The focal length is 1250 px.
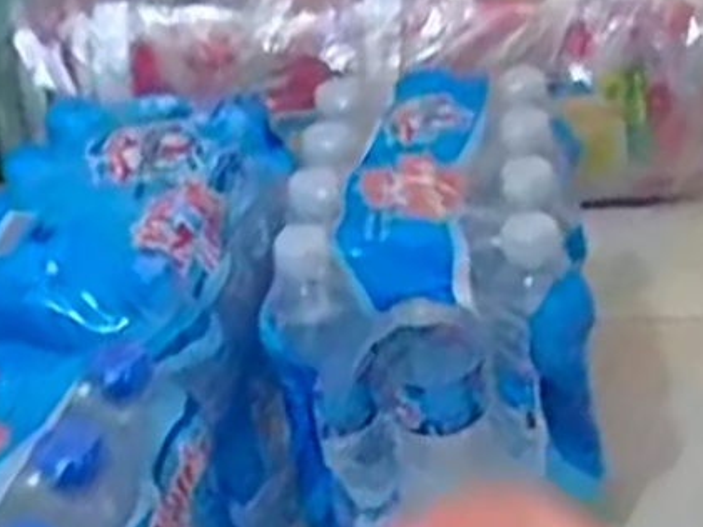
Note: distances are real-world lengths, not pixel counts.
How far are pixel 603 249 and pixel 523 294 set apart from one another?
267 mm

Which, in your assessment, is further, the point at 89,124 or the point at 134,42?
the point at 134,42

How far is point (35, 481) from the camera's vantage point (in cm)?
55.5

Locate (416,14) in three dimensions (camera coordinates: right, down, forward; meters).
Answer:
(0.054, -0.207, 1.036)

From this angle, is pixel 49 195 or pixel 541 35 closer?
pixel 49 195

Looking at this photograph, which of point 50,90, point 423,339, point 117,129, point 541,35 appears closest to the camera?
point 423,339

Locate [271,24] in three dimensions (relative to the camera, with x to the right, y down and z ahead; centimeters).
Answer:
(-6.6, -19.8, 104.4)

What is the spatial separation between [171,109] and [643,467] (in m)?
0.411

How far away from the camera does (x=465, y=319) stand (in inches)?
26.72

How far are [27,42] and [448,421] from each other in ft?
1.833

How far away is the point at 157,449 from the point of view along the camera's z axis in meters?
0.619

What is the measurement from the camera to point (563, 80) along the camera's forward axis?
1.007 meters

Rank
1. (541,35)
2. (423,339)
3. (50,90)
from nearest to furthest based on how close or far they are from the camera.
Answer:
(423,339) < (541,35) < (50,90)

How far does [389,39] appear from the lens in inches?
39.73

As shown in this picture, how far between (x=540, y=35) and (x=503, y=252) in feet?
1.195

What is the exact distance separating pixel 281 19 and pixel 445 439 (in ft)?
1.504

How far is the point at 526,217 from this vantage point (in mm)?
659

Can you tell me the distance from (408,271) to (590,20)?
0.382 m

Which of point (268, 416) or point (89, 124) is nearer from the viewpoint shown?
point (268, 416)

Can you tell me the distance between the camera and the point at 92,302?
26.63 inches

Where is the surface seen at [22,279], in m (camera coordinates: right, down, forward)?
(-0.177, 0.009, 0.696)

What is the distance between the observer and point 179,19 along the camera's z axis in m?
1.046

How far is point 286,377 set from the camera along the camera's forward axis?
2.344ft
